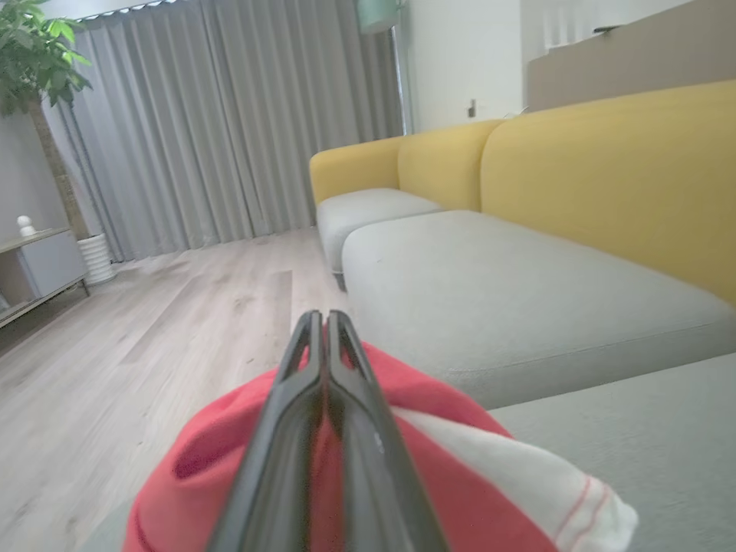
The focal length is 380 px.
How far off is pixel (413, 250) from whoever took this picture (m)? 1.069 m
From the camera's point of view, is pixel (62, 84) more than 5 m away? nope
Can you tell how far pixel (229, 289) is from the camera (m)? 2.118 m
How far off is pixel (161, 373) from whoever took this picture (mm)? 1297 mm
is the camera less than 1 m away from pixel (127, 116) nope
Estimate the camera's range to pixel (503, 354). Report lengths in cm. 59.0 cm
